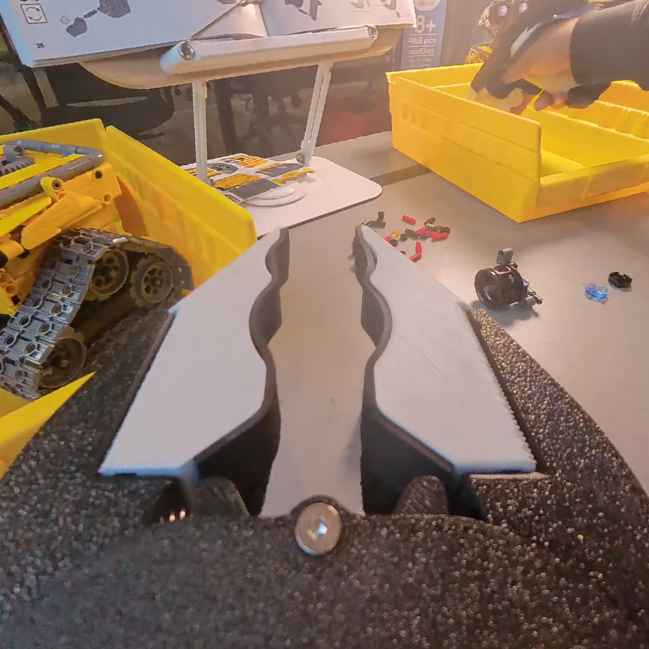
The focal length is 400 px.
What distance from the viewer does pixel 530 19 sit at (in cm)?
39.4

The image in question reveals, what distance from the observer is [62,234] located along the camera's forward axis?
0.241 metres

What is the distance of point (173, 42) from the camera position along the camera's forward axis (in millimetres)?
275

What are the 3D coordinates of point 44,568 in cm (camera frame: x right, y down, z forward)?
(-3.6, 3.0, 5.7)

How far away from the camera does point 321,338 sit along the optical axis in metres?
0.290

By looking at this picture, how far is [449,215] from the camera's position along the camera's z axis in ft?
1.357

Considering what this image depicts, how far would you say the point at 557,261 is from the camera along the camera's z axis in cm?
34.8

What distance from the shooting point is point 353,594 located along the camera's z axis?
0.168 feet

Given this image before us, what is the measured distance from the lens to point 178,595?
5.1cm

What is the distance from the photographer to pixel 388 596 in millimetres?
51

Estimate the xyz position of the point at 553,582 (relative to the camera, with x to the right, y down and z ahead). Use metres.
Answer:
(0.027, 0.029, 0.052)

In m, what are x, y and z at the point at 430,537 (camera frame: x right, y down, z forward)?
(0.014, 0.026, 0.055)

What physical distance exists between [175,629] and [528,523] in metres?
0.047
